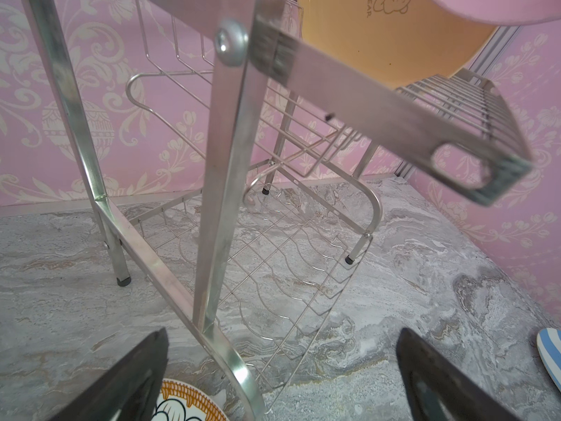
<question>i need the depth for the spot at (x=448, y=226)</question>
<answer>~678 mm</answer>
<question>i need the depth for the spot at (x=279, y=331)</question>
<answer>~342 mm</answer>
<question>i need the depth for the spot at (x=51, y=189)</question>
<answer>~385 mm</answer>
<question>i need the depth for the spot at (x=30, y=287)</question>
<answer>~294 mm</answer>
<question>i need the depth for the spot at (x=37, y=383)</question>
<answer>~241 mm</answer>
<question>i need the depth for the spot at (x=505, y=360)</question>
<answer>~420 mm</answer>
